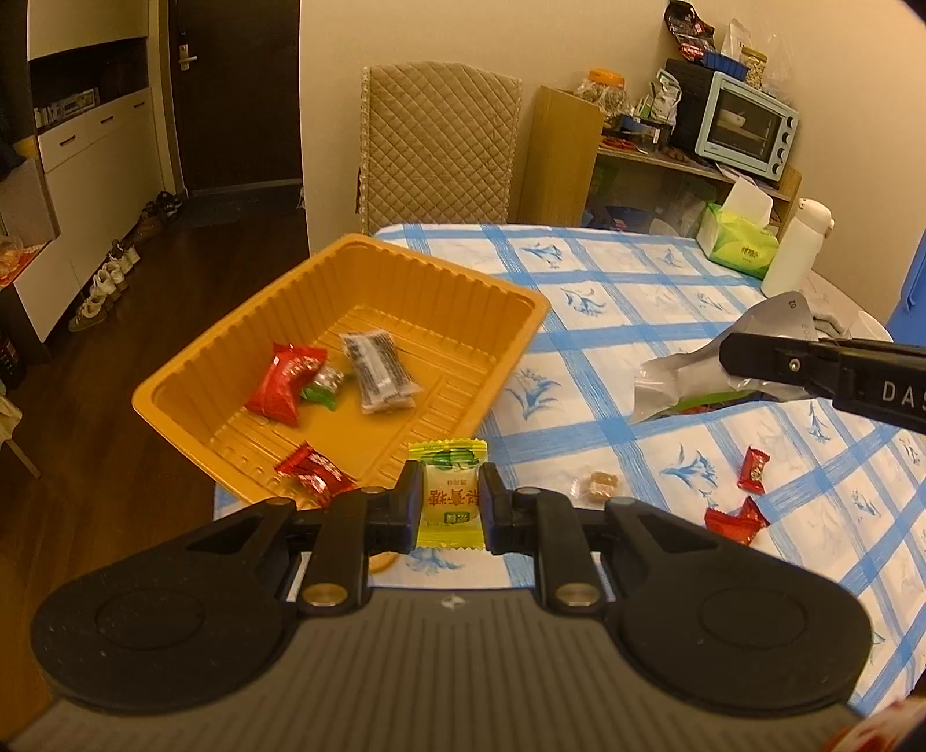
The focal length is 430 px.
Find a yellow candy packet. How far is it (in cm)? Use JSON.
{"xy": [451, 523], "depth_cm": 14.1}
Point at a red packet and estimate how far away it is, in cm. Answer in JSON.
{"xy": [307, 465], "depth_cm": 27.7}
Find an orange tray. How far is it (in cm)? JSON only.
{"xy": [461, 327], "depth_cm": 40.2}
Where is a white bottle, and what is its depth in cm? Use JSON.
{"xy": [811, 222], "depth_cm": 46.3}
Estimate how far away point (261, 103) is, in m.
2.216
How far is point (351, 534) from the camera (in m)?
0.079
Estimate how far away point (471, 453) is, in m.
0.150
